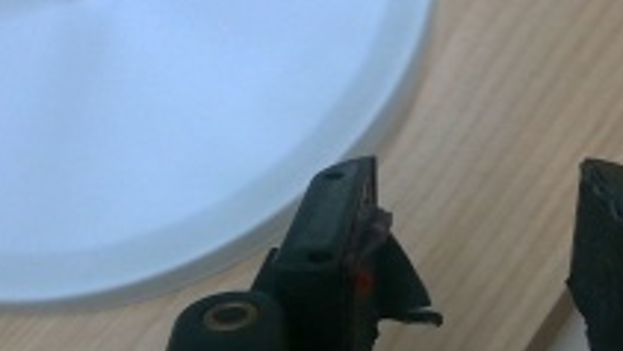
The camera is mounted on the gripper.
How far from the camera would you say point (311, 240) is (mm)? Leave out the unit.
81

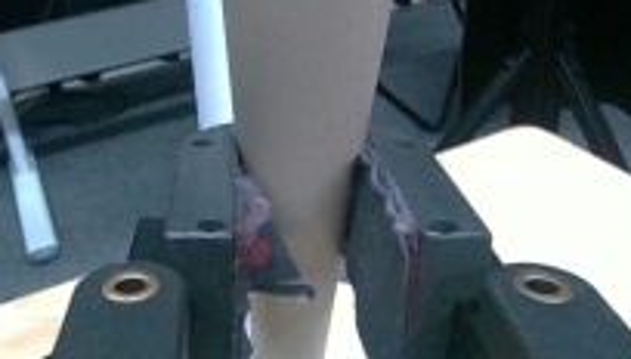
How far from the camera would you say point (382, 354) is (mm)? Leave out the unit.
90

